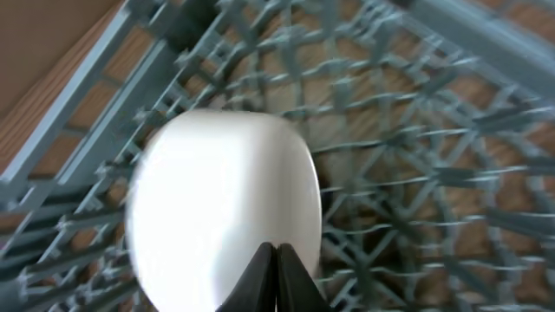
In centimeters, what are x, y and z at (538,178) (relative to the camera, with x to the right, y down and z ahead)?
(20.6, 1.8, 21.8)

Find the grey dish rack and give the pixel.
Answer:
(408,173)

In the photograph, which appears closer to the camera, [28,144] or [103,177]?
[28,144]

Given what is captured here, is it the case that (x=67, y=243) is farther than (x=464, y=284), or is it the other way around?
(x=67, y=243)

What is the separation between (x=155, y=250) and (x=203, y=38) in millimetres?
201

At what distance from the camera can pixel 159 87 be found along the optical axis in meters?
0.263

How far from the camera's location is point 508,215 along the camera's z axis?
0.221 meters

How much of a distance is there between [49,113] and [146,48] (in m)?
0.090

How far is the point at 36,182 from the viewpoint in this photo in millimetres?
242

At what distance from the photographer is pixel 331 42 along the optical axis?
0.262 metres

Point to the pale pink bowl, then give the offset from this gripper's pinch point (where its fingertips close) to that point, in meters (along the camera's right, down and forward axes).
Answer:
(217, 191), offset (-0.025, -0.019, 0.027)

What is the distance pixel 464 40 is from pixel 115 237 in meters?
0.365

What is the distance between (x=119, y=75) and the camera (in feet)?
0.755

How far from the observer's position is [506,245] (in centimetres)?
22.0

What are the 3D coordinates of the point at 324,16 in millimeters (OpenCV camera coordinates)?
(46, -129, 261)

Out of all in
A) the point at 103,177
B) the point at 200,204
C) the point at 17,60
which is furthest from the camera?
the point at 17,60

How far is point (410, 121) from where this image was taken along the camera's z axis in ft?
0.798

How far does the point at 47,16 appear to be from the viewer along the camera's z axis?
292 mm

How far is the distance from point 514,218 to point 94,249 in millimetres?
384
